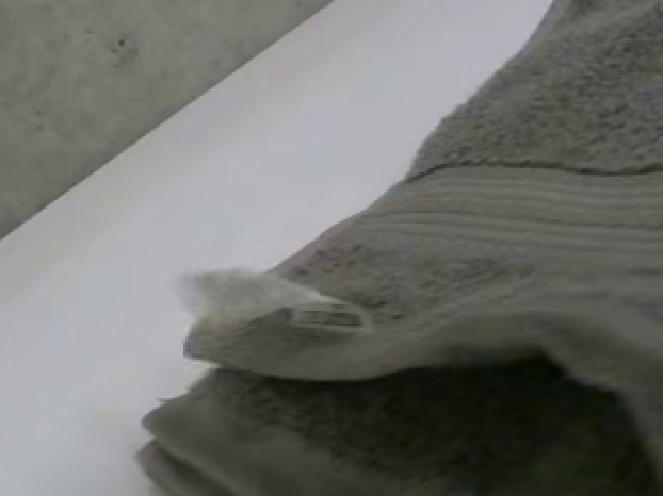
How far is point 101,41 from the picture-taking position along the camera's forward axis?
2.255 ft

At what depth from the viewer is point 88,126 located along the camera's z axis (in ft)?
2.25

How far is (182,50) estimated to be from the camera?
2.417ft

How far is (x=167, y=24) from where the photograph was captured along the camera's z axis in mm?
726

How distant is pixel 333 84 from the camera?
22.63 inches

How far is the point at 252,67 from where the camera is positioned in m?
0.74

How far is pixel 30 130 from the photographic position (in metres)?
0.66
